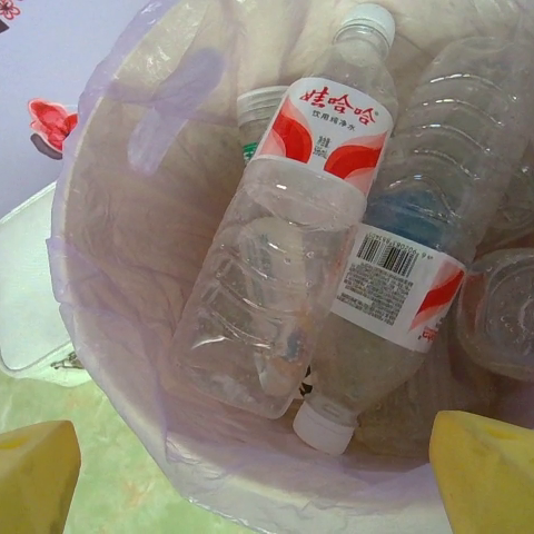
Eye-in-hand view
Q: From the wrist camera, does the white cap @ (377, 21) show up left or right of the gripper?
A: Right
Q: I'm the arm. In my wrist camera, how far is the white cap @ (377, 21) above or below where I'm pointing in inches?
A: 3.8 in up
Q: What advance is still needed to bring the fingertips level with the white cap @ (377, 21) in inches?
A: 7.7 in
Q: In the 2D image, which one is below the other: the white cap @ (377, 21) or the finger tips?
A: The finger tips
